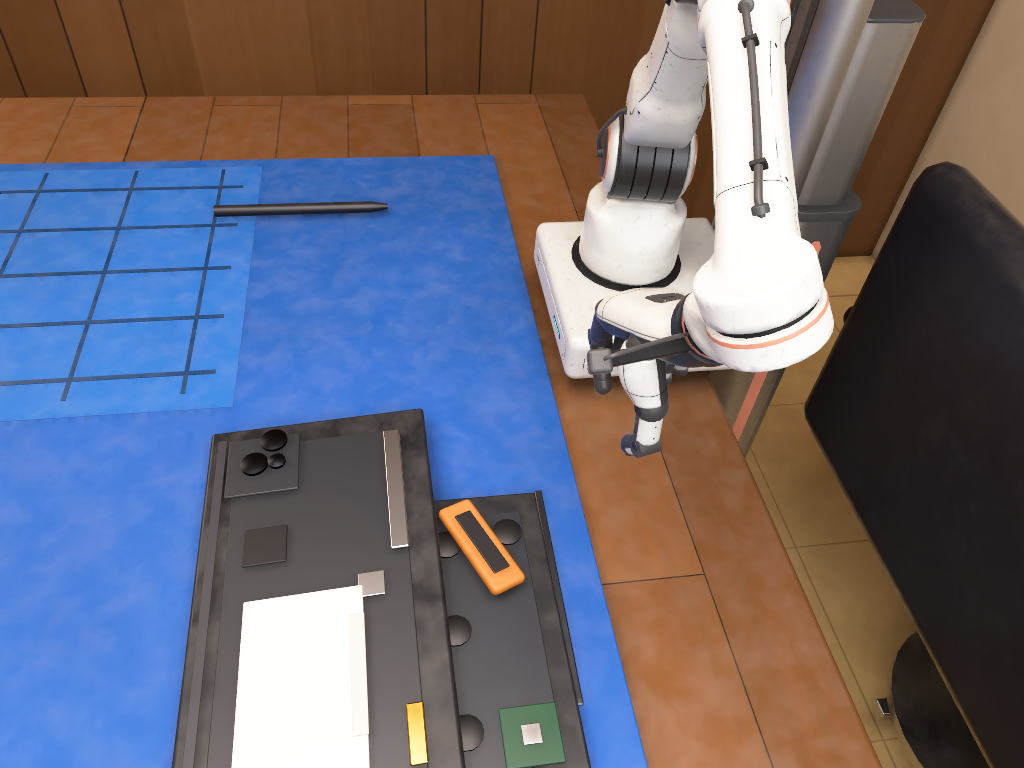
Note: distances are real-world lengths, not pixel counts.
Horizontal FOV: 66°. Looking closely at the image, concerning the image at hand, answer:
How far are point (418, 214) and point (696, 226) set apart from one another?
0.494 m

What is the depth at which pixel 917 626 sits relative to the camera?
1188 millimetres

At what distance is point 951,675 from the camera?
1.115 metres

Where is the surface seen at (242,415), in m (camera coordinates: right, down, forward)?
(-0.368, 0.043, 1.083)

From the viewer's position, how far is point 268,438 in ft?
3.345

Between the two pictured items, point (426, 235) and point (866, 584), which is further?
point (866, 584)

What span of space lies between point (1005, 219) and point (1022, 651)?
1.784 feet

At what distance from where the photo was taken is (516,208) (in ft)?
4.875

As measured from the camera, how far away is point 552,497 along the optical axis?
1022 mm

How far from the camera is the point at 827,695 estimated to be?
872mm

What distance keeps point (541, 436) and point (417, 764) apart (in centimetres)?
46.4

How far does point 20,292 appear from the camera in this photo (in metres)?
1.221

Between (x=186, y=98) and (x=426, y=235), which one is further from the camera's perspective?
(x=186, y=98)

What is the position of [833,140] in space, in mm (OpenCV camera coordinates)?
(413, -313, 1016)

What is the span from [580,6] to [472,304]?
43.72 inches

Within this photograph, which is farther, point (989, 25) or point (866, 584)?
point (989, 25)

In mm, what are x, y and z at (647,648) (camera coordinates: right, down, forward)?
(153, 299, 896)

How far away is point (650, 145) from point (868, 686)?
4.179 feet

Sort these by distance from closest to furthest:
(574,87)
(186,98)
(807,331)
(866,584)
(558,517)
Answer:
(807,331) → (558,517) → (186,98) → (866,584) → (574,87)

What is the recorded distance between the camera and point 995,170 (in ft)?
7.135

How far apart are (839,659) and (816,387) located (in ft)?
2.198

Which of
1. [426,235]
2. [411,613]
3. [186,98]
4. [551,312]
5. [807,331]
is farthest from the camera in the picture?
[186,98]

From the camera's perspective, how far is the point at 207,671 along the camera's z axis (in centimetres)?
82.4
